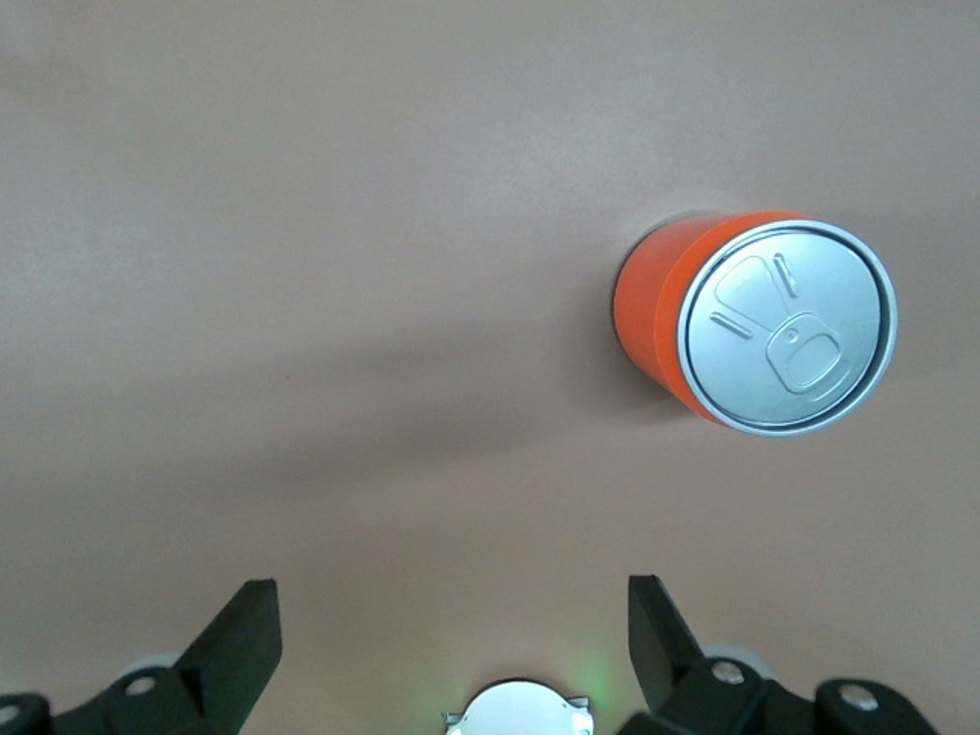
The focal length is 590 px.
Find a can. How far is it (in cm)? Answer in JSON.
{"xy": [760, 314], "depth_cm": 43.2}
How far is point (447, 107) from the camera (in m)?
0.589
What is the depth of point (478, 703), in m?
0.735
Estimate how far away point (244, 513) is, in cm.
69.4
